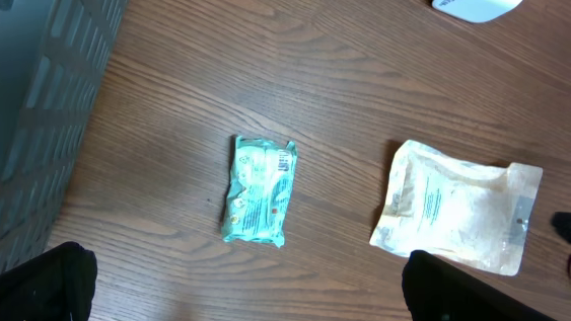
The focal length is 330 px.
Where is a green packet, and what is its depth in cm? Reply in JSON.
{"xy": [263, 169], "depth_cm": 37.6}
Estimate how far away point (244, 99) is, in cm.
39.0
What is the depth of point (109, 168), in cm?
36.4
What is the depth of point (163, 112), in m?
0.372
